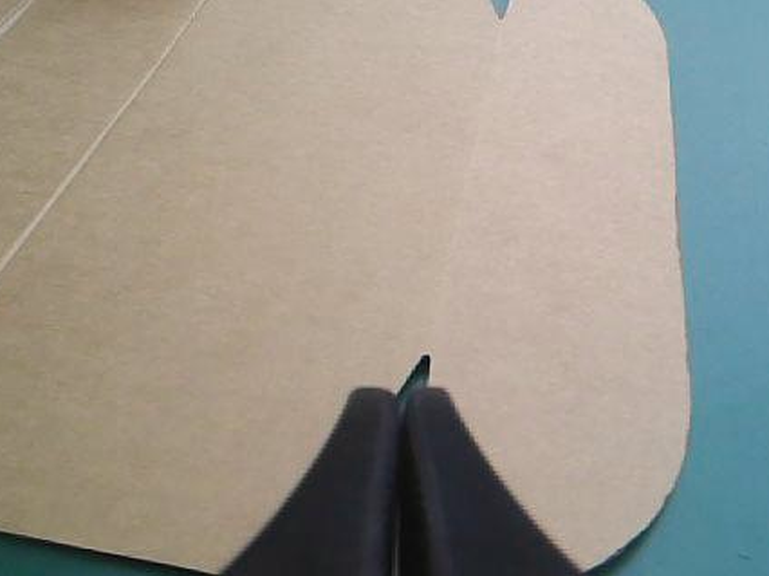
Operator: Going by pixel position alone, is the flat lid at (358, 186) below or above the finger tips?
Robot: above
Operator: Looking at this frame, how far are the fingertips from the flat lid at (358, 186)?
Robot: 30.3 cm
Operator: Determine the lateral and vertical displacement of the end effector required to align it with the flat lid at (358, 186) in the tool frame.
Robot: 1.7 cm left, then 6.3 cm down
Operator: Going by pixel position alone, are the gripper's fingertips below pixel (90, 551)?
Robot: no
